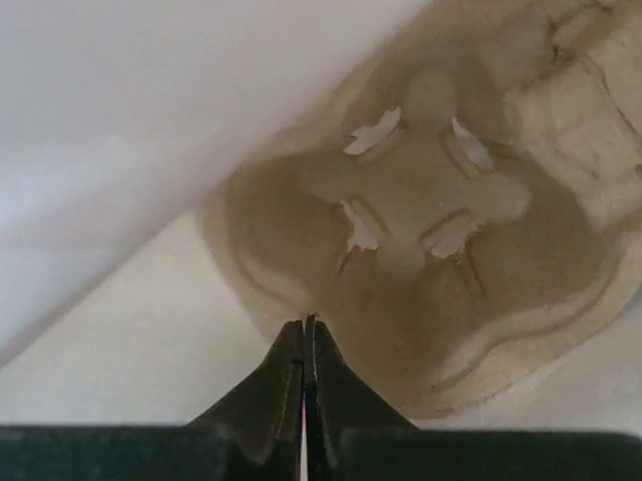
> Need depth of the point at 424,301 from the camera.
Approximately 17.7cm
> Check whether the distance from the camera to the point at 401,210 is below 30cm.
Yep
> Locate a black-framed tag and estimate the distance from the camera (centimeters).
No black-framed tag in view, so I can't say.
